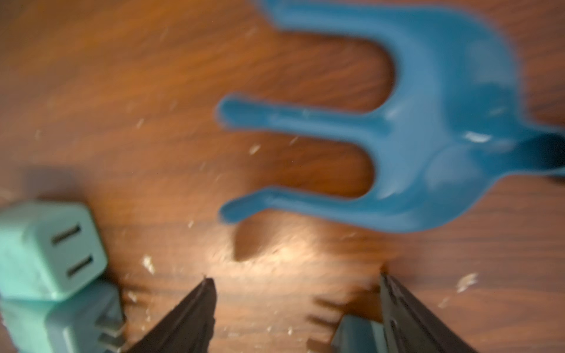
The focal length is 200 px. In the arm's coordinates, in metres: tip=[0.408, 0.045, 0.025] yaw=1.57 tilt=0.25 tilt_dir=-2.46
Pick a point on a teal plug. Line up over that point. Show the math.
Teal plug: pixel (53, 258)
Where the gripper would land: (292, 275)
Offset right in the image ≈ -0.115 m
Offset up in the image ≈ 0.013 m
Image right, in the arm's axes = (cos(yaw), sin(yaw)) = (cos(1.57), sin(1.57)) = (0.001, 1.000)
Image up, in the arm's axes = (-sin(yaw), cos(yaw)) = (-1.000, 0.001)
Move = offset right * image right + offset up * image up = -0.115 * (0.001, 1.000) + 0.013 * (-1.000, 0.001) = (-0.013, -0.115) m
Goal = tip + move = (0.408, 0.045) + (-0.013, -0.115) = (0.395, -0.070) m
Distance to move = sqrt((-0.013)^2 + (-0.115)^2) = 0.116 m
Lined up before moving (within 0.02 m)? 0.116 >= 0.02, so no
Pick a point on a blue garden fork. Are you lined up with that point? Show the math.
Blue garden fork: pixel (450, 135)
Where the gripper would land: (292, 275)
Offset right in the image ≈ 0.055 m
Offset up in the image ≈ 0.070 m
Image right, in the arm's axes = (cos(yaw), sin(yaw)) = (cos(1.57), sin(1.57)) = (0.001, 1.000)
Image up, in the arm's axes = (-sin(yaw), cos(yaw)) = (-1.000, 0.001)
Move = offset right * image right + offset up * image up = 0.055 * (0.001, 1.000) + 0.070 * (-1.000, 0.001) = (-0.070, 0.055) m
Goal = tip + move = (0.408, 0.045) + (-0.070, 0.055) = (0.338, 0.100) m
Distance to move = sqrt((-0.070)^2 + 0.055^2) = 0.089 m
Lined up (within 0.02 m)? 0.089 >= 0.02, so no
